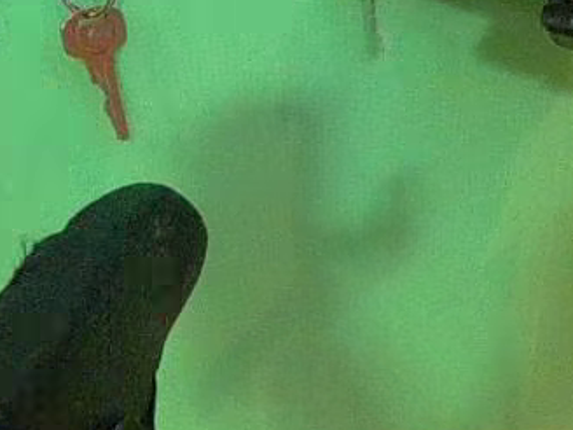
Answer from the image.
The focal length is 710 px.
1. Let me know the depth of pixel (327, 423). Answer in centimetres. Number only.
40.4
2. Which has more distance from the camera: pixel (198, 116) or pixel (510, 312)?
pixel (510, 312)
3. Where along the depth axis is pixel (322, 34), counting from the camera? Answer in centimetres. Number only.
27.8
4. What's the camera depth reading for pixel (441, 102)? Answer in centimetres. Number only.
29.3
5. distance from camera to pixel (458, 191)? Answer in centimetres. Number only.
31.8
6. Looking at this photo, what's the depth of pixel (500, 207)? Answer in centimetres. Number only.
32.3
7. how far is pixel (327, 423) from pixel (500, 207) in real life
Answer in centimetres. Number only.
16.3
